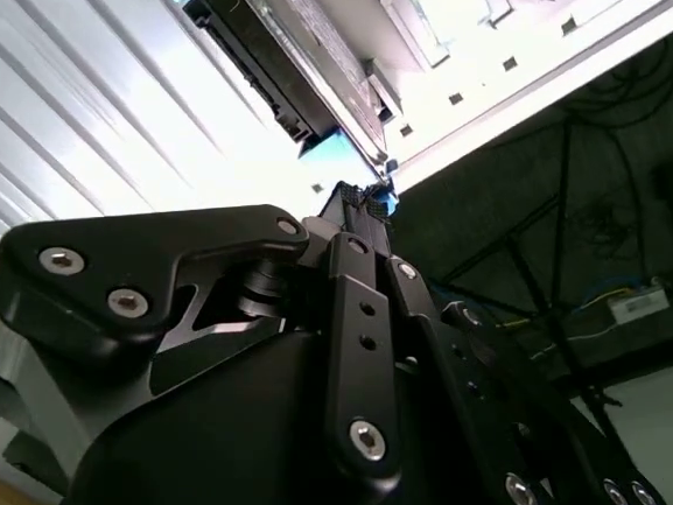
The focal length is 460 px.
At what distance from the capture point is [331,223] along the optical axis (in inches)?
5.68

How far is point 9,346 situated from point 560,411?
0.346ft

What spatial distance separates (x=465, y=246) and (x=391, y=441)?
1278mm

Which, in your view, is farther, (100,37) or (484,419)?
(100,37)

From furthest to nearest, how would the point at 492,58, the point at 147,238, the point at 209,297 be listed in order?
the point at 492,58, the point at 209,297, the point at 147,238

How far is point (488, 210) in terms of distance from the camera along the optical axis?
1.235 m

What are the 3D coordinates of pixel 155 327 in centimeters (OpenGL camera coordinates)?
(-2.8, -1.1, -7.0)

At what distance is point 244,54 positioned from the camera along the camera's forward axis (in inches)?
6.40

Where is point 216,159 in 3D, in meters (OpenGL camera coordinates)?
(-0.091, 0.071, -0.348)

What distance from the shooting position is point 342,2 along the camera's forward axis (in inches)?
11.03

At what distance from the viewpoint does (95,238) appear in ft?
0.256

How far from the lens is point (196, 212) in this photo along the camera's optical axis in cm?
10.0

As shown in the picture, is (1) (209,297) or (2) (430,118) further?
(2) (430,118)

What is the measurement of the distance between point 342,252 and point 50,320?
0.067m

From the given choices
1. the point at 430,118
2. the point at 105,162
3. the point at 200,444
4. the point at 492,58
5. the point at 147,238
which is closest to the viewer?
the point at 200,444

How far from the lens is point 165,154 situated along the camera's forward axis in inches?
13.65

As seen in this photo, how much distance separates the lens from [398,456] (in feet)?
0.212

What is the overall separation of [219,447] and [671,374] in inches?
74.72

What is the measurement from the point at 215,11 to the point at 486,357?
13.9 cm

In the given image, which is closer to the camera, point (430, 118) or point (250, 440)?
point (250, 440)

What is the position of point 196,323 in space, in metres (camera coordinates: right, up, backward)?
(-0.031, -0.016, -0.101)

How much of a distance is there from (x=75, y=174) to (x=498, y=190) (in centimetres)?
105.7

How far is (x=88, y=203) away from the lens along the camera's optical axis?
1.219 feet
